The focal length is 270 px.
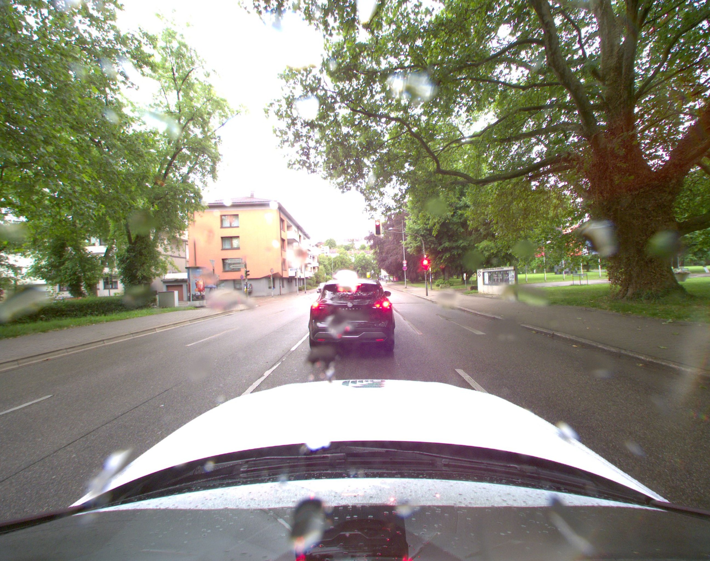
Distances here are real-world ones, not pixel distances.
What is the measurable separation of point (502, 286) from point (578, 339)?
1187 centimetres

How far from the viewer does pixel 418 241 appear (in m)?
32.0

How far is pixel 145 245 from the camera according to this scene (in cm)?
1692

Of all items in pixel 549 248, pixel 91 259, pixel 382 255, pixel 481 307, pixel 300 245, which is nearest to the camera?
pixel 481 307

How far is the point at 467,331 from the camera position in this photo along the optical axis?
25.2ft

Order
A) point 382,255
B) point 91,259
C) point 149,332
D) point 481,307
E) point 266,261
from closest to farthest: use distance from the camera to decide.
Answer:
point 149,332, point 481,307, point 91,259, point 266,261, point 382,255

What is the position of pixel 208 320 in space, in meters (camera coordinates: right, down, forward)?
(-7.45, 2.02, 13.06)

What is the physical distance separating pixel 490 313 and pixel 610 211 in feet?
16.9

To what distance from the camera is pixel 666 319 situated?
273 inches

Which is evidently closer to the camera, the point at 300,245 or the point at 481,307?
the point at 481,307

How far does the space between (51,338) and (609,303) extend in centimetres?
1836

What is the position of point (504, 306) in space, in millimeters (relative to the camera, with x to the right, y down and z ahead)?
(6603, 1234, 12137)

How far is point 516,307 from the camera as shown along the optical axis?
1146 centimetres

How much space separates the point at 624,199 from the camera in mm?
9226

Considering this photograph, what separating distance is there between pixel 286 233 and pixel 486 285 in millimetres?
29315

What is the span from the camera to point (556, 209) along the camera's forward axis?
20525 mm

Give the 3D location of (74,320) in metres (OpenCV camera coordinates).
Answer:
(-12.72, 1.81, 11.82)

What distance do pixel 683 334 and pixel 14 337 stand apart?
60.2 ft

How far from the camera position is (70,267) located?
1733 cm

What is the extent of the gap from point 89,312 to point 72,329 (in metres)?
5.50

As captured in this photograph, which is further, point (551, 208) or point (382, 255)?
point (382, 255)

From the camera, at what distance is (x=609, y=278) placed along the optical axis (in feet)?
32.3
